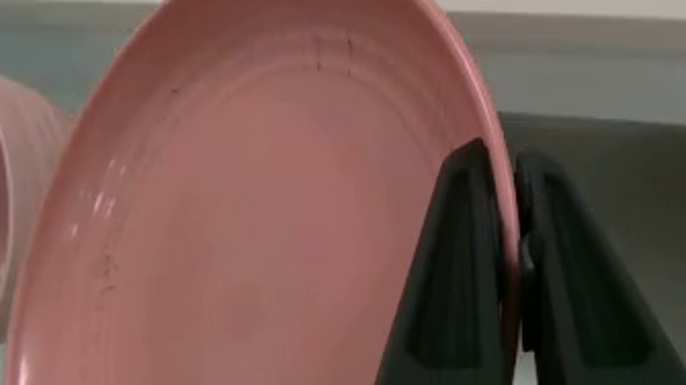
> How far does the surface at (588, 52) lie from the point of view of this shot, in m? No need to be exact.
About 0.35 m from the camera.
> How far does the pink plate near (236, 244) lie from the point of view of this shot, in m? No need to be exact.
About 0.18 m from the camera.
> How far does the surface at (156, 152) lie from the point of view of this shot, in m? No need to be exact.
About 0.20 m from the camera.
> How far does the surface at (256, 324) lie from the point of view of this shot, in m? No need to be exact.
About 0.17 m from the camera.
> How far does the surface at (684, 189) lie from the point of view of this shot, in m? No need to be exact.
About 0.76 m from the camera.
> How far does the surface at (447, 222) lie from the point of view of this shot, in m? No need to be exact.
About 0.10 m from the camera.
